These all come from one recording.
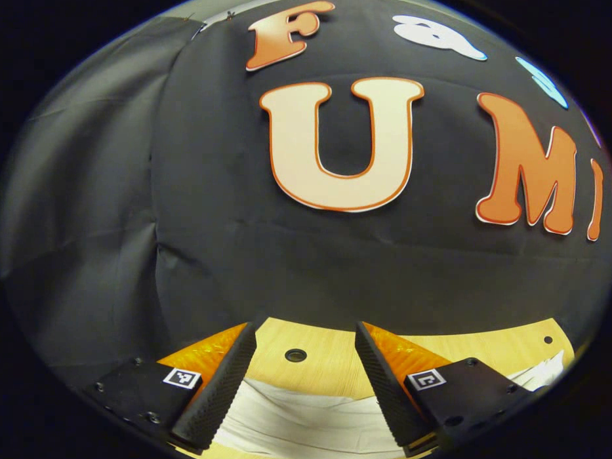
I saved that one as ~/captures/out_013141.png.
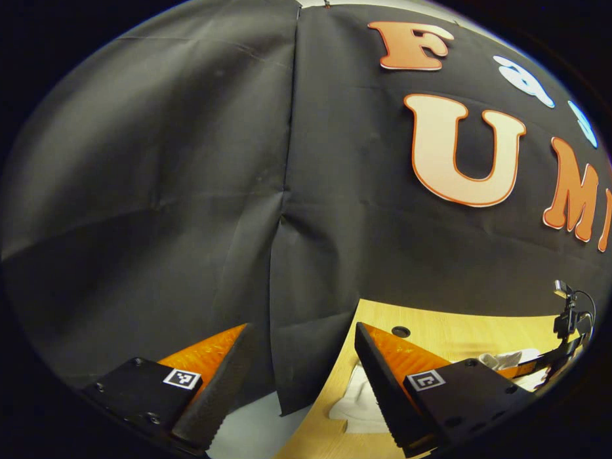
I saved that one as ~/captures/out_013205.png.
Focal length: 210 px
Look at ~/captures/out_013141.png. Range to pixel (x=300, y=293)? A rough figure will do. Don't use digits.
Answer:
Fifty-one centimetres
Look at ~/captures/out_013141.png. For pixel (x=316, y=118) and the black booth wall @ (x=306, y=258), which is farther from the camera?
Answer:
The black booth wall @ (x=306, y=258)
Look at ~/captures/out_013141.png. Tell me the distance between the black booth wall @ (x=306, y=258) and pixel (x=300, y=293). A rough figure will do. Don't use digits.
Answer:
Twelve centimetres
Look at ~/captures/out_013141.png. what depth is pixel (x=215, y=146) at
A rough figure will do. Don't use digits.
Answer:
Forty-four centimetres
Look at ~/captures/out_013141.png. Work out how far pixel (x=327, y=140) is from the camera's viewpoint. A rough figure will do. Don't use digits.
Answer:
Thirty-seven centimetres
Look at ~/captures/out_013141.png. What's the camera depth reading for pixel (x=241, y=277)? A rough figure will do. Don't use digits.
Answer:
Fifty-four centimetres
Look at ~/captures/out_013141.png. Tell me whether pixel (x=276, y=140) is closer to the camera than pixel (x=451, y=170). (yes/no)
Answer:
No
